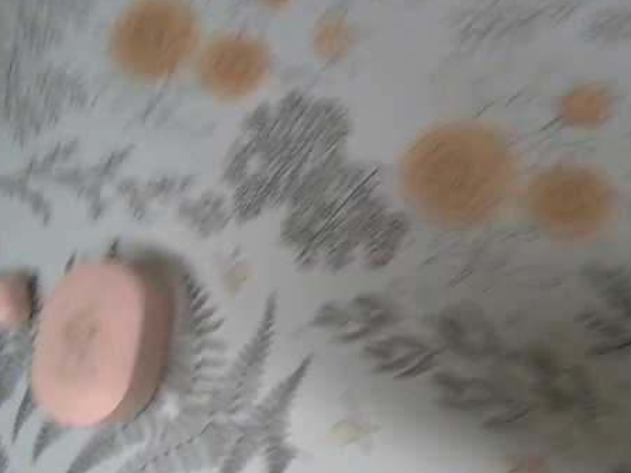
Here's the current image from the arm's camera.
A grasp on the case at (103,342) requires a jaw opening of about 46 millimetres.
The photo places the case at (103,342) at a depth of 192 millimetres.
